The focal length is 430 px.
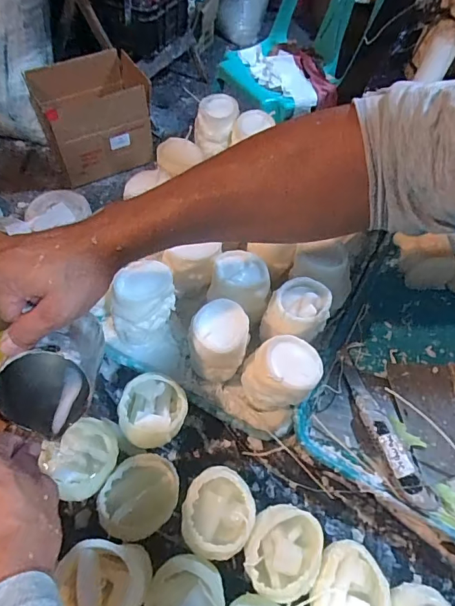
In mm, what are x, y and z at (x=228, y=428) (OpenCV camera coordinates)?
(1, 147, 505)

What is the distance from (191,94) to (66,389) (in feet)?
5.933

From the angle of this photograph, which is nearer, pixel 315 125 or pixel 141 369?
pixel 315 125

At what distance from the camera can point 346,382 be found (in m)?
0.534

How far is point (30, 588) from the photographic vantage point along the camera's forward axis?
0.242m

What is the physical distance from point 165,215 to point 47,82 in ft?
4.785

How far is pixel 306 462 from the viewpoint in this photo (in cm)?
49.9

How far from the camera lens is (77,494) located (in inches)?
16.03

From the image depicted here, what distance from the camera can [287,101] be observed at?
133.1cm

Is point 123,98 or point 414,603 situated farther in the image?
point 123,98

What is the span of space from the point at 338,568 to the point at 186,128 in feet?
5.790

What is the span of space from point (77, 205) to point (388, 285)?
1.180 m

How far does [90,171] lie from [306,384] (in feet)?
4.557

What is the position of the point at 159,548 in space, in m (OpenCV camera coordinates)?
(-0.069, 0.252, 0.444)

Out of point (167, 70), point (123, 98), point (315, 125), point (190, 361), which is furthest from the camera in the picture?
point (167, 70)

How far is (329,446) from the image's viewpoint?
1.628ft

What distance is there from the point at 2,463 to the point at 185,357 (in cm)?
27.7

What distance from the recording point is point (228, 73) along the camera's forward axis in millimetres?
1384

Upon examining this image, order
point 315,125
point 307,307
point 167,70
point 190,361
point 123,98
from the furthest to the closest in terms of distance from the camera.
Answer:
point 167,70, point 123,98, point 190,361, point 307,307, point 315,125

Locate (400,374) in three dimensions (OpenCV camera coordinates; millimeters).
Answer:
(216, 89, 541)

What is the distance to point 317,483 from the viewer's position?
48.0 centimetres

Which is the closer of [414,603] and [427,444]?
[414,603]

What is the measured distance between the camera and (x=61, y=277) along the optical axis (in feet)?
1.098
